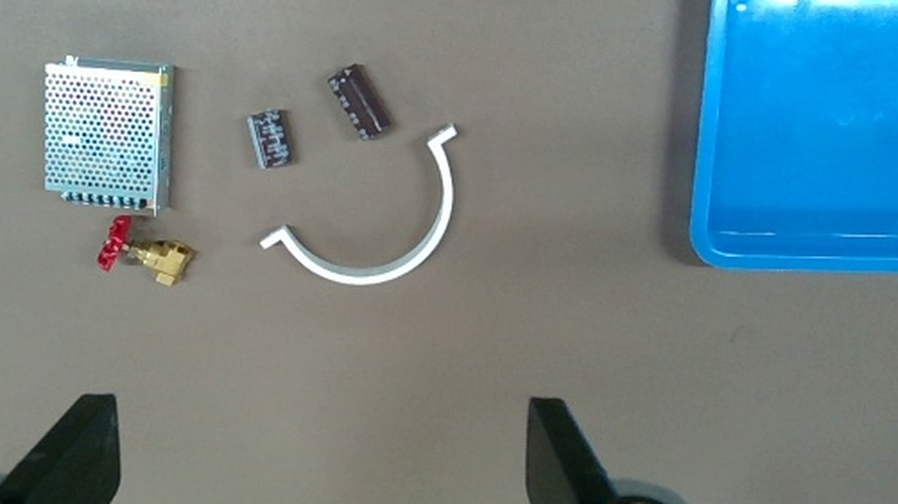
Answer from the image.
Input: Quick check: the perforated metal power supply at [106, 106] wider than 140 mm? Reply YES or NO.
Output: NO
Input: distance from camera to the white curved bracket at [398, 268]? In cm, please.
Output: 61.8 cm
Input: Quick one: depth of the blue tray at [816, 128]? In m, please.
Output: 0.604 m
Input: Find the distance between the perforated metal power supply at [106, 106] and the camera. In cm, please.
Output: 58.7 cm
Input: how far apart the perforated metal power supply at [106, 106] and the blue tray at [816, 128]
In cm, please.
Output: 61.5 cm
